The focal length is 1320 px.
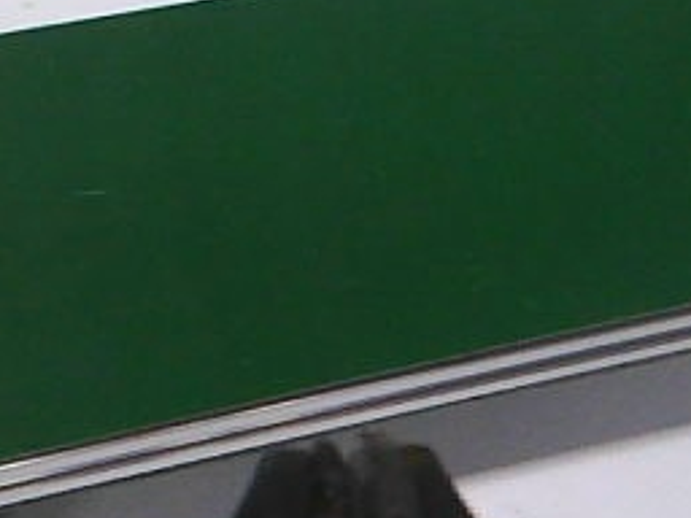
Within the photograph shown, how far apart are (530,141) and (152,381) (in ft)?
0.44

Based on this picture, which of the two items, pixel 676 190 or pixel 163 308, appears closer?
pixel 163 308

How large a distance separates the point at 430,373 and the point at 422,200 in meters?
0.06

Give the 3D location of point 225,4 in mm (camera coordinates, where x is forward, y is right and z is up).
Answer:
(426, -39, 83)

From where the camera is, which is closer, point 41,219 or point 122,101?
point 41,219

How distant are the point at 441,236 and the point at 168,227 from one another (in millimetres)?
77

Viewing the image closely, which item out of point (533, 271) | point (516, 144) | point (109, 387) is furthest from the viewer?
point (516, 144)

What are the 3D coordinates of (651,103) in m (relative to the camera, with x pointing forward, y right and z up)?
(0.405, 0.094, 0.048)

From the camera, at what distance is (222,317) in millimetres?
357

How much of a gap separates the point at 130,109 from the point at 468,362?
0.428 ft

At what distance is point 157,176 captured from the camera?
38.4cm

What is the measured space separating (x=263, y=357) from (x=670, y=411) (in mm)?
147

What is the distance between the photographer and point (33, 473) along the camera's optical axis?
33.6 centimetres

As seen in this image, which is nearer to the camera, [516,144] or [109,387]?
[109,387]

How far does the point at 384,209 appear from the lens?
37.9 cm

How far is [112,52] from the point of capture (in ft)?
1.35

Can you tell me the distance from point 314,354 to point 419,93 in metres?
0.10

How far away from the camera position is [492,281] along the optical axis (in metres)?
0.36

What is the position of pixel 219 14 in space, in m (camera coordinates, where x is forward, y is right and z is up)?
(0.423, -0.040, 0.078)

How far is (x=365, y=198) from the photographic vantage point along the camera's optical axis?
381 millimetres

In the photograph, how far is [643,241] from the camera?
0.37 meters

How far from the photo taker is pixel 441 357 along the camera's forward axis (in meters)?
0.35

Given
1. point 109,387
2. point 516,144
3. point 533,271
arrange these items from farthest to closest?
point 516,144
point 533,271
point 109,387
